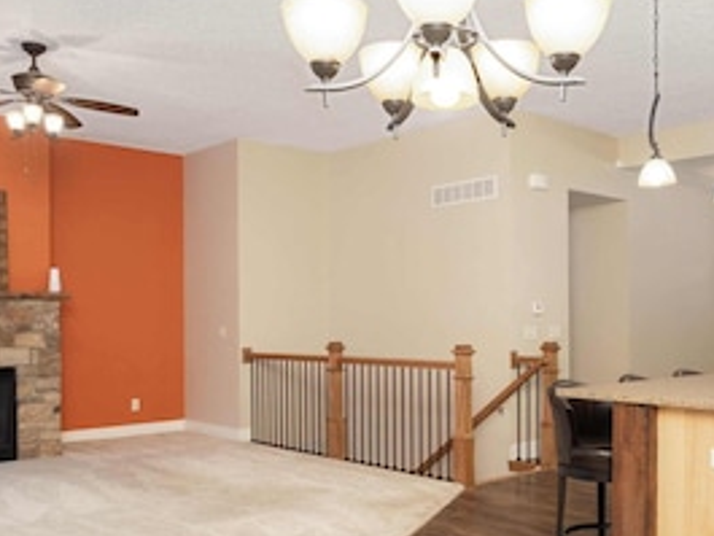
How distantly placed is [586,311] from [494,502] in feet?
11.2

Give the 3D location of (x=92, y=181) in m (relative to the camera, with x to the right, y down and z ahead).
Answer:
(-2.69, -0.86, 8.24)

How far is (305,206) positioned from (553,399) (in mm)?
5087

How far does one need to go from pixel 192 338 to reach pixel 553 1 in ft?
22.9

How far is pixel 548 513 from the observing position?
486 centimetres

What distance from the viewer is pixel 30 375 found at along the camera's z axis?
722 cm

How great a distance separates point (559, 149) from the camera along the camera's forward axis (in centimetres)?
707

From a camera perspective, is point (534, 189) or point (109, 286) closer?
point (534, 189)

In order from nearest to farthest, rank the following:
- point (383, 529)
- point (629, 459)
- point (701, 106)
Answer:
point (629, 459)
point (383, 529)
point (701, 106)

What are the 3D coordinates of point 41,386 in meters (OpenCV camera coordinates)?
(-2.88, 1.12, 7.26)

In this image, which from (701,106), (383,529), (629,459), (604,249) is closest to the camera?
(629,459)

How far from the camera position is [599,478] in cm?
365

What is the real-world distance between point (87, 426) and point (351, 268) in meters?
3.17

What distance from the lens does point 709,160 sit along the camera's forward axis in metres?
7.13

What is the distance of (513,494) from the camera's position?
17.8 feet

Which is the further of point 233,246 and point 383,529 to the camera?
point 233,246

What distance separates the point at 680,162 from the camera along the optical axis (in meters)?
7.39

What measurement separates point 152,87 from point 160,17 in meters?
1.56

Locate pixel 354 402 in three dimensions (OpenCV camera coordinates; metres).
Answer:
(0.00, 1.41, 7.77)

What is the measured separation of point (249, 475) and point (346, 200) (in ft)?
11.2

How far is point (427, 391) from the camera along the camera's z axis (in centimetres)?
712

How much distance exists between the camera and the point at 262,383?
787 cm

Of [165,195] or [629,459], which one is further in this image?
[165,195]
